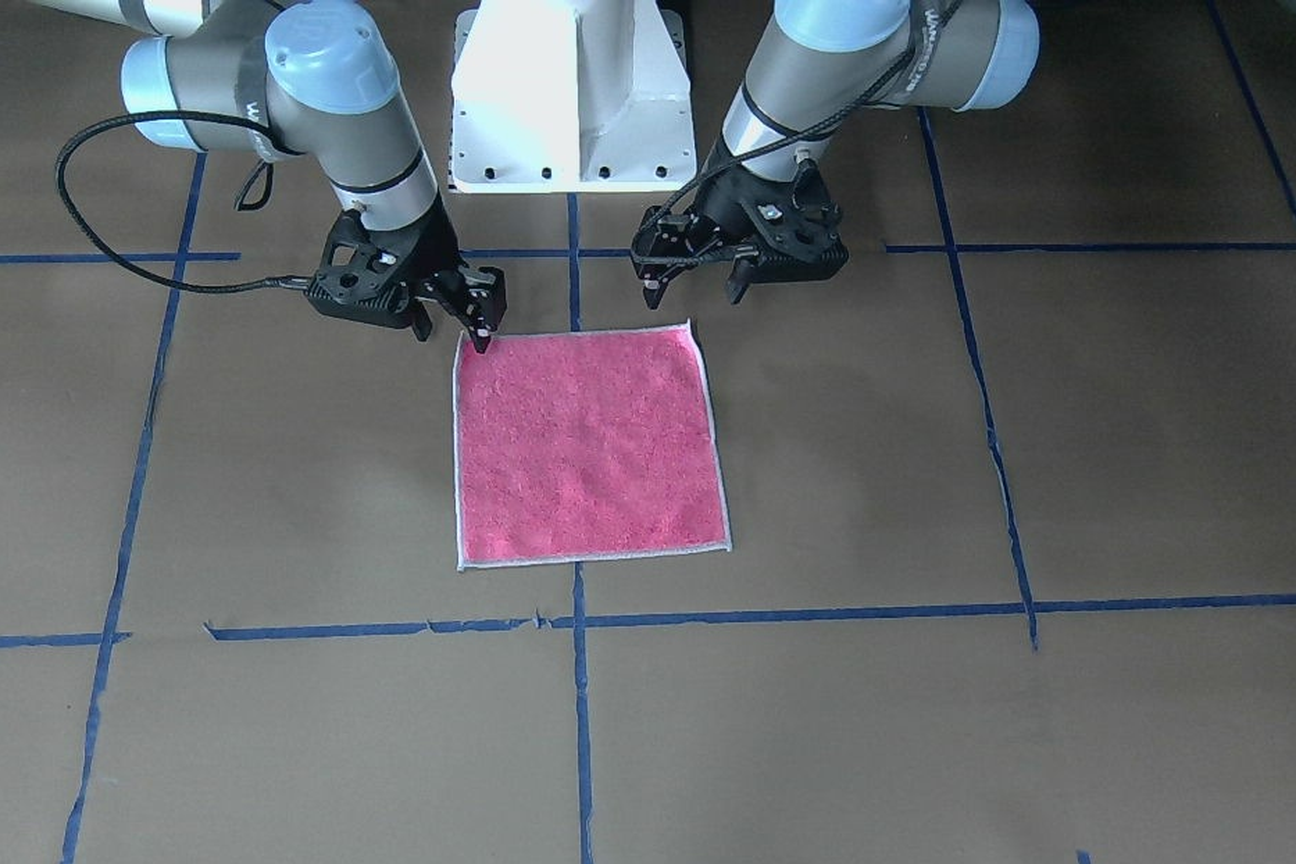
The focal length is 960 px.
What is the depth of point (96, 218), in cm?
99.2
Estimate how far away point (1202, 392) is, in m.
0.963
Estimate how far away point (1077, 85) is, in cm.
112.9
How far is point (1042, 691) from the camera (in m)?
0.828
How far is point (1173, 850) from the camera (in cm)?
77.9
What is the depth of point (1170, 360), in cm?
97.3
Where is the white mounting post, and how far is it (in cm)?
(546, 95), 100.4 cm
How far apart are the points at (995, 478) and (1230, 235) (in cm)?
43.1
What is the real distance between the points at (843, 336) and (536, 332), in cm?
30.9
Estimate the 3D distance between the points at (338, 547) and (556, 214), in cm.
42.0
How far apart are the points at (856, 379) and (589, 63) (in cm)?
41.1
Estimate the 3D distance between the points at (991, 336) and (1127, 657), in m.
0.340
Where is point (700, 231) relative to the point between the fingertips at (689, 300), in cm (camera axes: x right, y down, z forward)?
0.4, -3.4, -9.8
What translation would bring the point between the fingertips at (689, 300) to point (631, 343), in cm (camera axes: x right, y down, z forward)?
-5.4, 2.4, 8.7
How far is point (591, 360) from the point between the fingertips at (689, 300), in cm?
12.6
